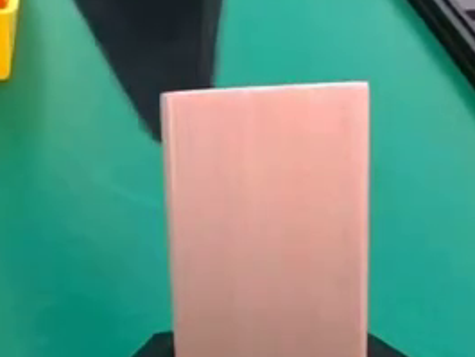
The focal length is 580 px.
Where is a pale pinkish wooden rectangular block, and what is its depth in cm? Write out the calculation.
Position in the image: (264, 146)
Edges: (172, 287), (365, 278)
Size in the image = sqrt((365 - 172)^2 + (287 - 278)^2) = 193 px
Physical size: about 2.9 cm
Distance from the camera = focal length * physical size / size in the image = 580 * 2.9 / 193 = 8.7 cm
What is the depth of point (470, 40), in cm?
42.3
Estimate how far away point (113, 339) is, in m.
0.27
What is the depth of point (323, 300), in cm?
8.7
